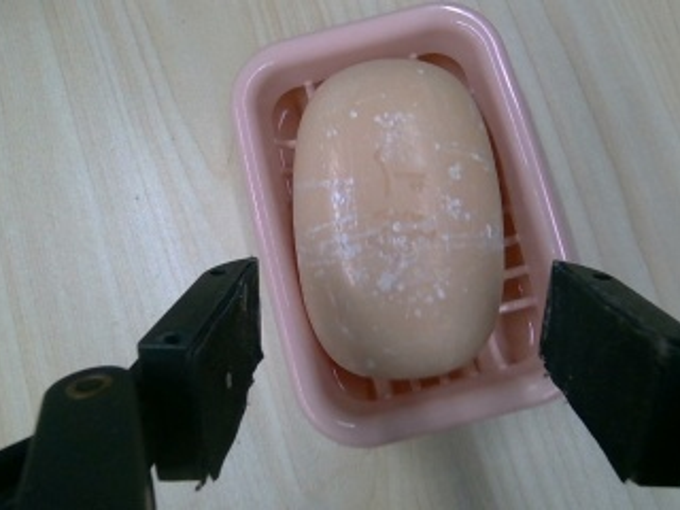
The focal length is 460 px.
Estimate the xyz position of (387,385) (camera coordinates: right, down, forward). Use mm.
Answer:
(14, 38, 133)

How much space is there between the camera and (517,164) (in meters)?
0.136

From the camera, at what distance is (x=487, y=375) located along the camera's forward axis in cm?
13.5

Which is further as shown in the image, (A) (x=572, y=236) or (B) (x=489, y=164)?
(A) (x=572, y=236)

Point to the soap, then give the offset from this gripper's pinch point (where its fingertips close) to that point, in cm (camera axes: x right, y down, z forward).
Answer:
(396,213), offset (0.2, -1.7, 0.9)

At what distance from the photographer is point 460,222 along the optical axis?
12.1 cm

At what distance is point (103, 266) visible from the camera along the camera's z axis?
0.563 feet

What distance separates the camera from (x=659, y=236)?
0.160 metres

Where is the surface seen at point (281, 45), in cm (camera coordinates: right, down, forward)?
(-1.8, -6.4, 14.1)

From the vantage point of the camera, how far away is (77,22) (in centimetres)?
18.5

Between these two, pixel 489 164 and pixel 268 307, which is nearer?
pixel 489 164

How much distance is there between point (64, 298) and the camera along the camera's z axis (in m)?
0.171

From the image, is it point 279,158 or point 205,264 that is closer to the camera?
point 279,158

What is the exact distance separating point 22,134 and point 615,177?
22.3 cm

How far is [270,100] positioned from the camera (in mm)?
142

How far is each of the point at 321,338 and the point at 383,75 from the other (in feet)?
0.251

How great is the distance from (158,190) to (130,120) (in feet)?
0.099

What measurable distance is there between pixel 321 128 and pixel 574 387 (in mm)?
89
